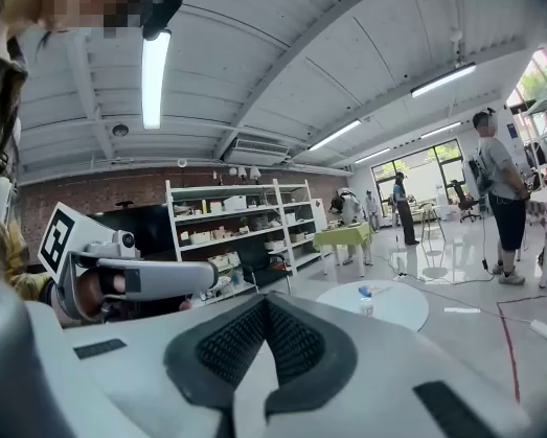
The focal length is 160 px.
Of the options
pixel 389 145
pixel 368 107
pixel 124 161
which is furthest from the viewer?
pixel 389 145

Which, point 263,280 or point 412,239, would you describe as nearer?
point 263,280

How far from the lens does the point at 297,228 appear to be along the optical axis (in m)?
3.987

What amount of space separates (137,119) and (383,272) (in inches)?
169.06

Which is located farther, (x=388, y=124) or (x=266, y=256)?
(x=388, y=124)

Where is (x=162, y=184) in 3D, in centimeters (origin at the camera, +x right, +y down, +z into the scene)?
(-198.2, -61.5, 243.2)

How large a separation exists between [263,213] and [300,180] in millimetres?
1806

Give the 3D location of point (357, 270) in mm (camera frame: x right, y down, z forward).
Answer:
(1451, 890, 2504)

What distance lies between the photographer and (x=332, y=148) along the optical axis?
13.759 feet

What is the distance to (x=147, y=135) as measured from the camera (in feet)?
6.470

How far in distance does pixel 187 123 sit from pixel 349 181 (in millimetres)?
5882

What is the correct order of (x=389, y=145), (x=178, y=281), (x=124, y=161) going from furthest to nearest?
(x=389, y=145) → (x=124, y=161) → (x=178, y=281)

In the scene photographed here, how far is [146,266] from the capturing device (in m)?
0.105

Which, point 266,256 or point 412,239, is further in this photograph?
point 412,239

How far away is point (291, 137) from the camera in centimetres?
326.6

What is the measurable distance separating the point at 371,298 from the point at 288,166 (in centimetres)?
379.7

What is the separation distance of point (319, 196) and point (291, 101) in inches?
125.87

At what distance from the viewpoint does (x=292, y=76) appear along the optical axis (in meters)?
1.660

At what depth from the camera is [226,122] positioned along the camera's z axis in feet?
7.661

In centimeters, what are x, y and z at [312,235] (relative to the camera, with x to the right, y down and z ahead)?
(88.4, 38.5, 354.6)

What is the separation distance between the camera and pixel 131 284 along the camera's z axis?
96 millimetres

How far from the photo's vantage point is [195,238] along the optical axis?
2092mm

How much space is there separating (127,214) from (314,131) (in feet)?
12.331
